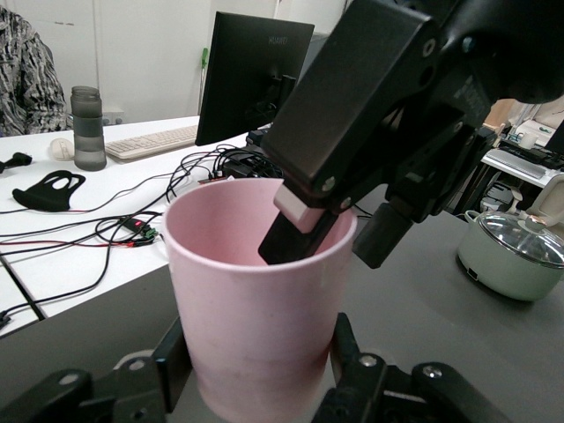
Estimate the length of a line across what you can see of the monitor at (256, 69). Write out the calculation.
True size ≈ 30.2 cm
Opposite edges: (247, 130), (264, 18)
Size in pixels = √((264 − 247)² + (130 − 18)²) = 113 px
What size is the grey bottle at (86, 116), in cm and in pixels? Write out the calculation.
True size ≈ 21.9 cm
Opposite edges: (85, 86), (90, 170)
Size in pixels = √((90 − 85)² + (170 − 86)²) = 84 px
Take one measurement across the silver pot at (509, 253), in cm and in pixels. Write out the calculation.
True size ≈ 21.8 cm
Opposite edges: (506, 295), (516, 216)
Size in pixels = √((516 − 506)² + (295 − 216)²) = 80 px
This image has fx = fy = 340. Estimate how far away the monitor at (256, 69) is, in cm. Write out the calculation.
Depth = focal length × true size ÷ size in pixels = 340 × 30.2 ÷ 113 = 90.9 cm
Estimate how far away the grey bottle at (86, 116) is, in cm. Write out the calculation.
Depth = focal length × true size ÷ size in pixels = 340 × 21.9 ÷ 84 = 88.6 cm
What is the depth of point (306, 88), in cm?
12.0
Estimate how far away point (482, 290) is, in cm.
89.2
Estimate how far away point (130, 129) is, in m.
1.193
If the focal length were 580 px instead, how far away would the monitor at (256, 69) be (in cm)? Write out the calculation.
Depth = focal length × true size ÷ size in pixels = 580 × 30.2 ÷ 113 = 155.0 cm
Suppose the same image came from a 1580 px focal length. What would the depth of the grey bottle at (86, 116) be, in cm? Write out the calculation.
Depth = focal length × true size ÷ size in pixels = 1580 × 21.9 ÷ 84 = 411.9 cm
